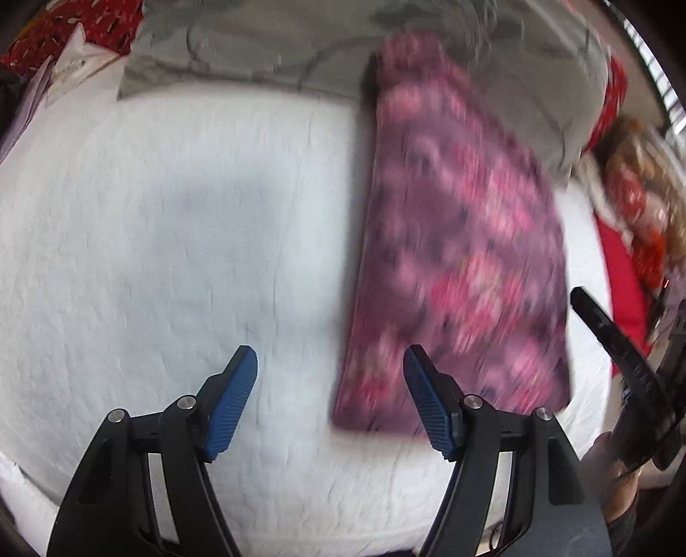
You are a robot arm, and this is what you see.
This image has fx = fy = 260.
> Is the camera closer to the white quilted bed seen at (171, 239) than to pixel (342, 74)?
yes
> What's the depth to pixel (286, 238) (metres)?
0.160
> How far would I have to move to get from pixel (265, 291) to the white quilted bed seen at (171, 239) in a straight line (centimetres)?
7.3
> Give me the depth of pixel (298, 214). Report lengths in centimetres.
16.6
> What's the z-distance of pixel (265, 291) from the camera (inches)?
5.9
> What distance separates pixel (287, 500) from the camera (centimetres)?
12.0
